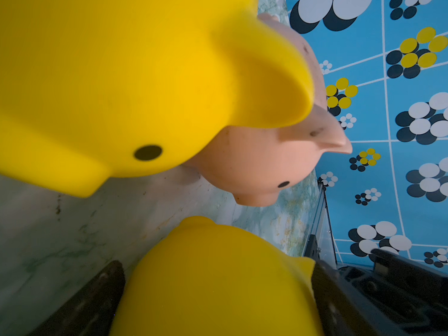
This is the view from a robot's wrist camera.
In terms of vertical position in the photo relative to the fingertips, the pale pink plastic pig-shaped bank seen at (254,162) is further up.
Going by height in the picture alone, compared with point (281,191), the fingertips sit lower.
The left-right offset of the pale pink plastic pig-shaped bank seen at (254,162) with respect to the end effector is 2.2 centimetres to the right.
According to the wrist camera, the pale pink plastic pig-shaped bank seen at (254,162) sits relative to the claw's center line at 3.9 centimetres up.
